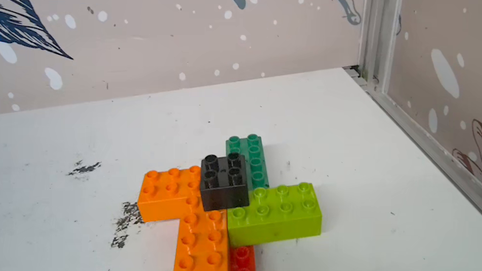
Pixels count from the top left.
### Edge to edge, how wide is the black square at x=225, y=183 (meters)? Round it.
I'd say 0.03 meters.

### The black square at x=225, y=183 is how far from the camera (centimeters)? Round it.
About 22 centimeters.

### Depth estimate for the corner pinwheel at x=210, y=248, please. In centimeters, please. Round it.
Roughly 20 centimeters from the viewpoint.

